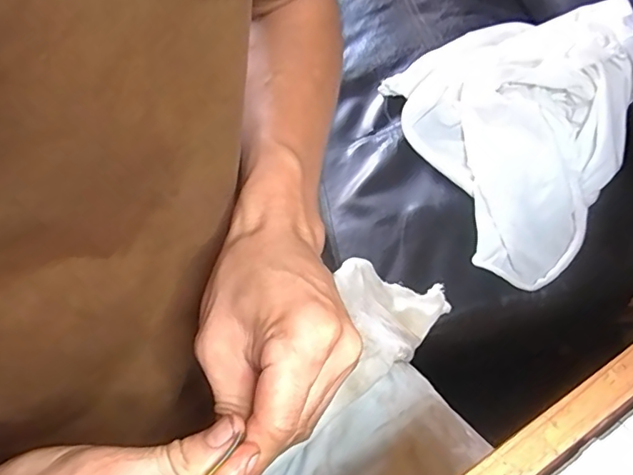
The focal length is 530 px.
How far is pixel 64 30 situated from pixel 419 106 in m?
0.680

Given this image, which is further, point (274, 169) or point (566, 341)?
point (566, 341)

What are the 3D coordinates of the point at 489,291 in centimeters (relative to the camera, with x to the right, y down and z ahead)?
(22.4, 7.1, 65.8)

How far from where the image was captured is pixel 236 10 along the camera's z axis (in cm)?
27.2

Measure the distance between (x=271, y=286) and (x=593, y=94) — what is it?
2.191 ft

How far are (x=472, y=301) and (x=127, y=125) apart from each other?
0.513 metres

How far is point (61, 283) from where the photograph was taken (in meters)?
0.297

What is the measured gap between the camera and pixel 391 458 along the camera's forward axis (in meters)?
0.413

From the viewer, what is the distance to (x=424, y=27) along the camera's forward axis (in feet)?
3.133

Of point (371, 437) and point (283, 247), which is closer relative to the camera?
point (283, 247)

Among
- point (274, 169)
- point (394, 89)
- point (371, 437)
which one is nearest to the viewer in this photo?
point (274, 169)

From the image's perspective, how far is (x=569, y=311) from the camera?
648 millimetres

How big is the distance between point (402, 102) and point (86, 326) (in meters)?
0.677

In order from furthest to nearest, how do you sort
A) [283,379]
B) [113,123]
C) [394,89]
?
1. [394,89]
2. [113,123]
3. [283,379]

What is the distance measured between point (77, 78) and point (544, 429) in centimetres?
21.9

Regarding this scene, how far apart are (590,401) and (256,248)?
16.7cm

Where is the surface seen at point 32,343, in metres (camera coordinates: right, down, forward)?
(-0.153, 0.059, 0.300)

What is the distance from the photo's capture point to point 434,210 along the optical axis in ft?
2.366

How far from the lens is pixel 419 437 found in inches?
16.77

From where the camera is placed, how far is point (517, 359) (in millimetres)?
644

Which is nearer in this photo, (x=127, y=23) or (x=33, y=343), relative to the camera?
(x=127, y=23)

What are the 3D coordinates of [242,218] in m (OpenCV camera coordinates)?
(-0.038, -0.009, 0.292)

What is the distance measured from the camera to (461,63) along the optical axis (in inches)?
32.39
